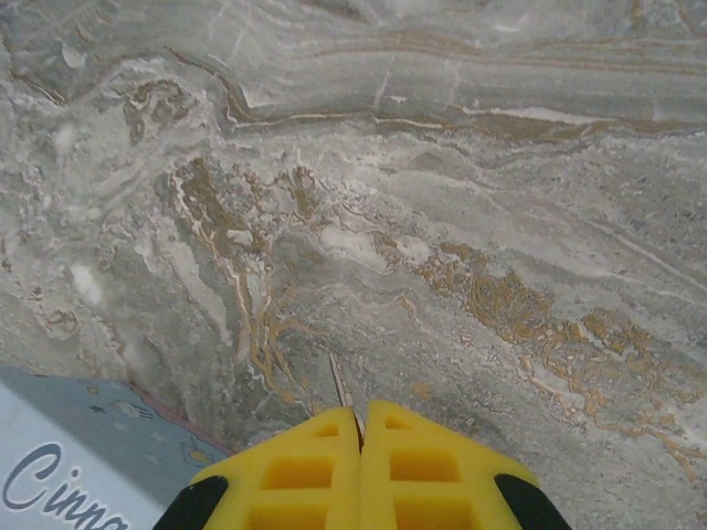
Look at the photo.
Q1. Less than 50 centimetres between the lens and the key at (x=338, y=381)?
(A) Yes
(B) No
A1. A

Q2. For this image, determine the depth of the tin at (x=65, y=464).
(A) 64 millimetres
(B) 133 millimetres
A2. B

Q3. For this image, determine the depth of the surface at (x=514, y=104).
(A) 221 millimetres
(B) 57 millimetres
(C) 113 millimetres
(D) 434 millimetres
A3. A

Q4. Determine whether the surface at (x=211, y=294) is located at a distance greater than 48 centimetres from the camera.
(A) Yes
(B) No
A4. B

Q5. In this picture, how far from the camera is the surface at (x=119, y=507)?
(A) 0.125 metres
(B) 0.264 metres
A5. A

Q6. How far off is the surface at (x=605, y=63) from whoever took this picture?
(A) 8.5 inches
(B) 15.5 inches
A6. A

